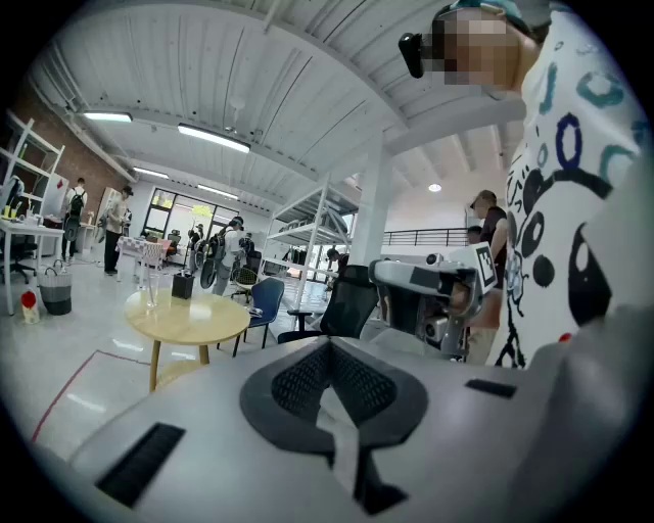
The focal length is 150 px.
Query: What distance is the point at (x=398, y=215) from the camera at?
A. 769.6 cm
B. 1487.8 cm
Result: A. 769.6 cm
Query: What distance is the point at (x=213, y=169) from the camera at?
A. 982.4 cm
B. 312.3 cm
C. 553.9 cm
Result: B. 312.3 cm
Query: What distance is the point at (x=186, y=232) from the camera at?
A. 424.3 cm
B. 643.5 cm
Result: A. 424.3 cm
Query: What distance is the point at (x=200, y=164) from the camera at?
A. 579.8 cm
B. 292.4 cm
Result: B. 292.4 cm
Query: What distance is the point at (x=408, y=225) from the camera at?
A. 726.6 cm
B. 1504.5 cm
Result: A. 726.6 cm
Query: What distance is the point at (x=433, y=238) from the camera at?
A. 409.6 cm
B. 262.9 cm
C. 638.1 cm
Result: C. 638.1 cm
